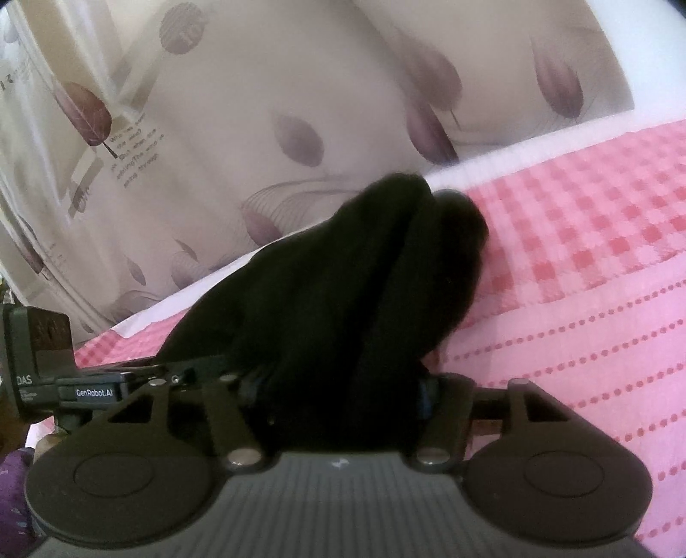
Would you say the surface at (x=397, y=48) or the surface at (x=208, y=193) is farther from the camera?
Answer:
The surface at (x=208, y=193)
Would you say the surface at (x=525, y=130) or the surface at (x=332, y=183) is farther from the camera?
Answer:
The surface at (x=332, y=183)
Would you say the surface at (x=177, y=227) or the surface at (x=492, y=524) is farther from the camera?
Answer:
The surface at (x=177, y=227)
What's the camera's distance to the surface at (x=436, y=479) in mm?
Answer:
49 mm
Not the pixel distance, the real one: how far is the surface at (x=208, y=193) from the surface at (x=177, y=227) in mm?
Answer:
87 mm
